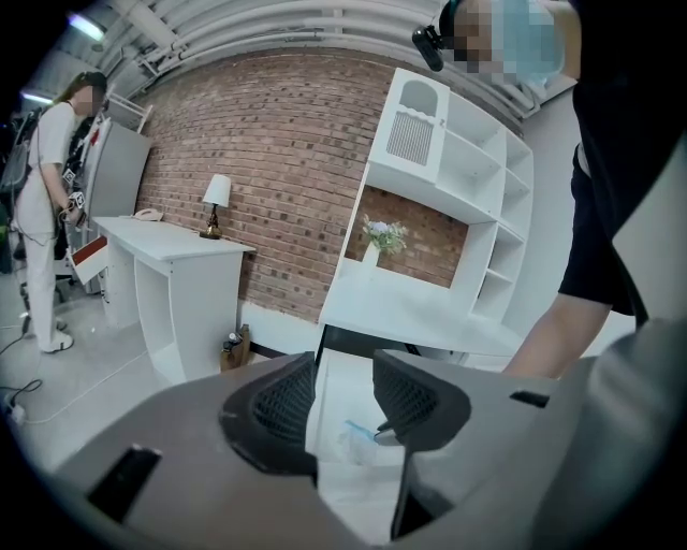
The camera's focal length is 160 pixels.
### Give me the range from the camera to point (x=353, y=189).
0.902 m, roughly.

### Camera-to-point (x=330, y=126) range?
It's roughly 0.822 m from the lens.

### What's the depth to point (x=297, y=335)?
It's about 1.058 m away.

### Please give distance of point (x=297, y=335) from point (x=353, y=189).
Approximately 1.017 m.

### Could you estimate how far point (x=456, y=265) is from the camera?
Around 0.982 m.

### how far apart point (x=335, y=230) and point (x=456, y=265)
About 0.846 m apart.

